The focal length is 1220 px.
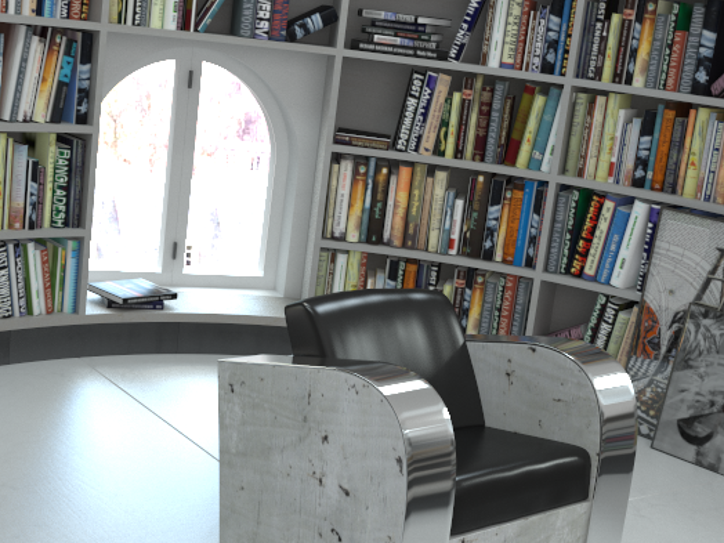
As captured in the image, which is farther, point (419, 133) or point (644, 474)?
point (419, 133)

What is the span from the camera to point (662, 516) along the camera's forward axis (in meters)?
3.89

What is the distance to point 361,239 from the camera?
5.03 meters

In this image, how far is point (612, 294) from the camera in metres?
4.76

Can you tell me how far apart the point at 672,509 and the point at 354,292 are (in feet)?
4.66

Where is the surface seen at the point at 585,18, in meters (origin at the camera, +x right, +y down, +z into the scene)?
(0.86, -0.97, 4.72)

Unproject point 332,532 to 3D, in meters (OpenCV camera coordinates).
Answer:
(-0.07, 0.60, 2.81)

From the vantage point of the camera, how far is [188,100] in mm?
5160

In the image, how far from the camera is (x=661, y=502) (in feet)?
13.1

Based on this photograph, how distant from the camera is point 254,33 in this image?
476cm

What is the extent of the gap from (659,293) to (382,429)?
7.29ft

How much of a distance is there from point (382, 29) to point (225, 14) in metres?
0.65

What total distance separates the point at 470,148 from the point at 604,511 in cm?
213

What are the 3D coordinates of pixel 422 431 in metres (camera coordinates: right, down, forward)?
(0.13, 0.35, 2.65)

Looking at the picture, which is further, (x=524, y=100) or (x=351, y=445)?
(x=524, y=100)

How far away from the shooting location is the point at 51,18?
4.34 m

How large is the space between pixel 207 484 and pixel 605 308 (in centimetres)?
188

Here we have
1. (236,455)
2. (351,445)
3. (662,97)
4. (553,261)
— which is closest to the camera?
(351,445)

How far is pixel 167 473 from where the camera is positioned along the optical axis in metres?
3.73

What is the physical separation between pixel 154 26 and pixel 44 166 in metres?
0.67

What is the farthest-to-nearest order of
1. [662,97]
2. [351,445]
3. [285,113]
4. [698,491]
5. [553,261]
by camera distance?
[285,113] → [553,261] → [662,97] → [698,491] → [351,445]

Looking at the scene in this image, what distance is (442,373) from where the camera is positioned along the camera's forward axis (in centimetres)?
330

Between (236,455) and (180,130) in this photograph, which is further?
(180,130)
